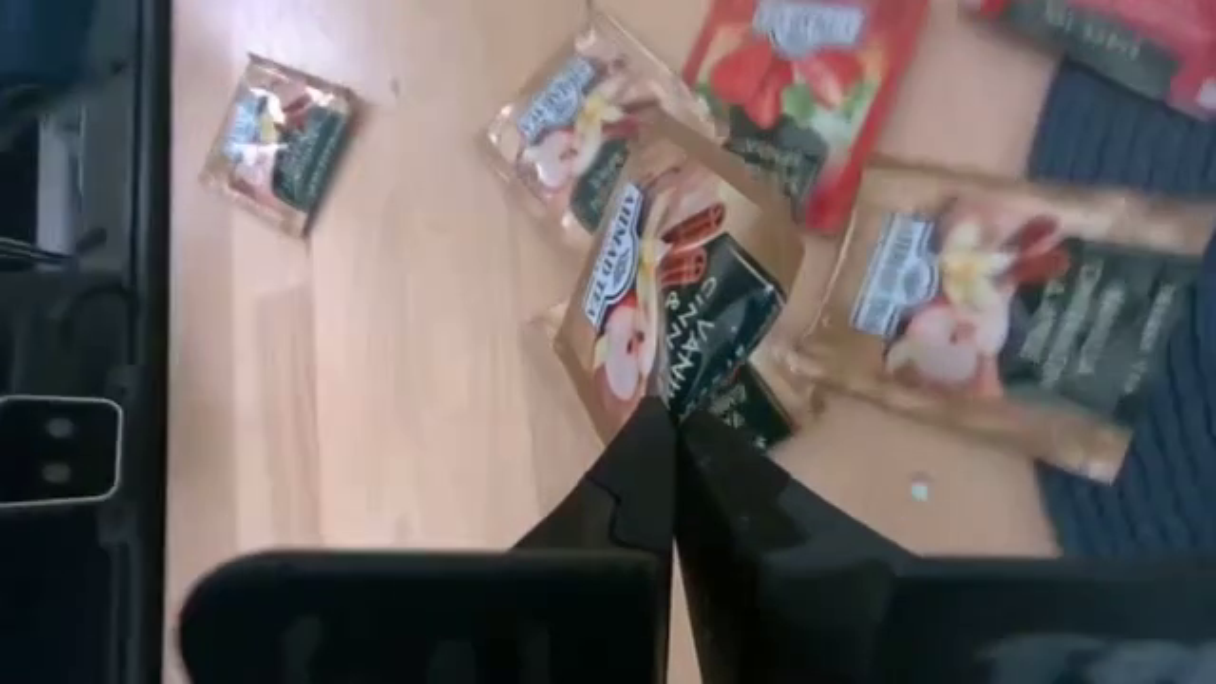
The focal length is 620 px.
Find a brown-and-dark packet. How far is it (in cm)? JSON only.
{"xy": [686, 282], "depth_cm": 10.9}
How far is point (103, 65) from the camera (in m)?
0.332
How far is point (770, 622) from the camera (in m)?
0.053
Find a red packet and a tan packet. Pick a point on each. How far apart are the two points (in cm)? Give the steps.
Red packet: at (1142, 40), depth ≈ 15.2 cm
Tan packet: at (1007, 297), depth ≈ 15.4 cm
Gap in the image plane ≈ 7.2 cm
Depth gap = 15.4 − 15.2 = 0.2 cm
Total distance = √(gap in the image plane² + depth gap²) = √(7.2² + 0.2²) = 7.2 cm
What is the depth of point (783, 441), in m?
0.174
